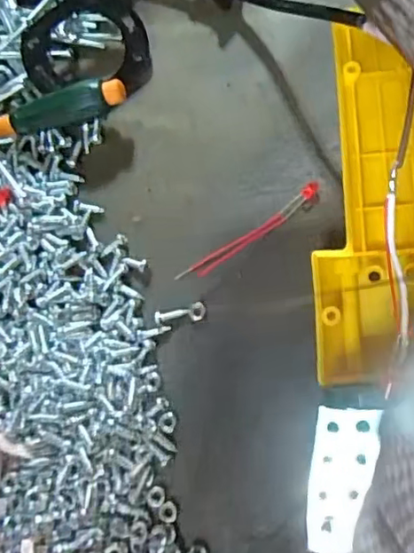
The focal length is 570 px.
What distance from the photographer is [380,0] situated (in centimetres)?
12.4

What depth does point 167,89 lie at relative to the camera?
0.272 m

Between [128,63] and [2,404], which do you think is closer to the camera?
[2,404]

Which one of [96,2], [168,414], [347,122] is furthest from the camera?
[96,2]

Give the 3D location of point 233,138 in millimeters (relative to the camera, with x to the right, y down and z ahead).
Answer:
(13, -64, 257)

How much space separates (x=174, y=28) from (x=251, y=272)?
13.1 centimetres

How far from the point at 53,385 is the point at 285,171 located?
0.127 metres

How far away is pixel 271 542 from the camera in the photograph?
0.222 metres

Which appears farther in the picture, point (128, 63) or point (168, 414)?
point (128, 63)

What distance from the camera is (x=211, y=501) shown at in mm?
229

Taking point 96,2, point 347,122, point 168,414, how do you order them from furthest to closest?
point 96,2
point 168,414
point 347,122

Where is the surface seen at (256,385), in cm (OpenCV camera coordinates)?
(2.1, 4.2, 23.6)

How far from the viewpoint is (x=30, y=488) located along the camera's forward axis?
0.237 m

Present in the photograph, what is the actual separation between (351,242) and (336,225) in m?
0.028

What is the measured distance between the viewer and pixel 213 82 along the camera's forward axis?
26.3 cm

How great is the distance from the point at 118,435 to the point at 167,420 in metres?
0.019

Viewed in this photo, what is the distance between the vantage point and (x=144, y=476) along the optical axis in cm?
23.3

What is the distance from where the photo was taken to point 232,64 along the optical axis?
10.27 inches

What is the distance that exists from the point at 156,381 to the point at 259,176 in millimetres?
95

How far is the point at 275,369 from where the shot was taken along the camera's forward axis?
9.26 inches

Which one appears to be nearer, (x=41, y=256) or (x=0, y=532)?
(x=0, y=532)

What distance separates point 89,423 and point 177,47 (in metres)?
0.173

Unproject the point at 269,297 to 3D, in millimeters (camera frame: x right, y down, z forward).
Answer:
(27, 8, 240)
